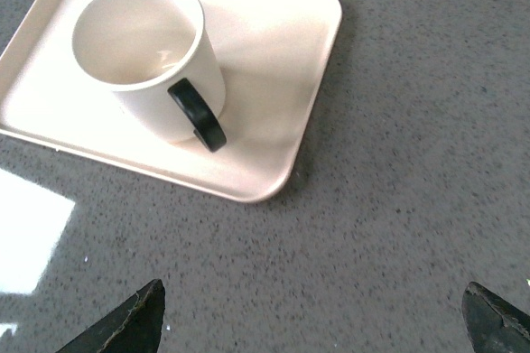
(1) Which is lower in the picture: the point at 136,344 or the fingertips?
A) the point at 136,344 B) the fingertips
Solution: A) the point at 136,344
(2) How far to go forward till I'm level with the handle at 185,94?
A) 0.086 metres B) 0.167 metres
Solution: B) 0.167 metres
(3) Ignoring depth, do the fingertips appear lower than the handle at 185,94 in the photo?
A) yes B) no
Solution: A) yes
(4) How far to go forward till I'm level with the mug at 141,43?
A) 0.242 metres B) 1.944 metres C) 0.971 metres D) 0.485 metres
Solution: A) 0.242 metres
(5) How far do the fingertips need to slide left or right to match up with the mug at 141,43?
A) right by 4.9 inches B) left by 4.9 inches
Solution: B) left by 4.9 inches
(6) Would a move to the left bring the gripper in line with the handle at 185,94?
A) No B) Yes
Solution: B) Yes
